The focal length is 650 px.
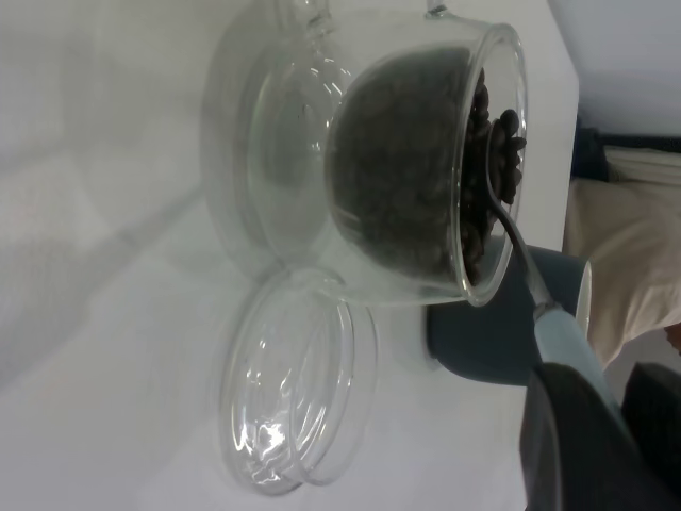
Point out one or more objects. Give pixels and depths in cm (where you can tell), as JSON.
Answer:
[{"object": "blue spoon", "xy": [562, 340]}, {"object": "grey cup", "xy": [484, 335], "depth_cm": 39.8}, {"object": "clear cup lid", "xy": [292, 394]}, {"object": "clear coffee cup", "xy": [405, 160]}]

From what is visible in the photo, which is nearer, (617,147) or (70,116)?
(70,116)

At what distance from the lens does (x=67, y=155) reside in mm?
164

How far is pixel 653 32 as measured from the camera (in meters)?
0.762

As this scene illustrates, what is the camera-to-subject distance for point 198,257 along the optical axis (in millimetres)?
213

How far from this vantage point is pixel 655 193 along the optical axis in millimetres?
1184

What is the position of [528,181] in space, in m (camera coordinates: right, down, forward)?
(0.187, -0.085, 0.679)

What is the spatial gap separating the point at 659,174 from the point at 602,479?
123.8cm

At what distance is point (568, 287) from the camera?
0.389 metres

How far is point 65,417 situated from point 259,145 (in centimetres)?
11.2

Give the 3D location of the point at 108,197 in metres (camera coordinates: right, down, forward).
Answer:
(-0.065, -0.018, 0.177)

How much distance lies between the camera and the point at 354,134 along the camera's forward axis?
0.205 meters

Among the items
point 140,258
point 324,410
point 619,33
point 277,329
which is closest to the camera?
point 140,258

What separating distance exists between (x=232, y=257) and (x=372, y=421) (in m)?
0.172

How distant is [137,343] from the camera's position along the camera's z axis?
0.632 feet

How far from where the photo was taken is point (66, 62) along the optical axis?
6.33 inches

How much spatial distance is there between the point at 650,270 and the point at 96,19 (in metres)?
1.112

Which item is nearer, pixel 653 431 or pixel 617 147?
pixel 653 431
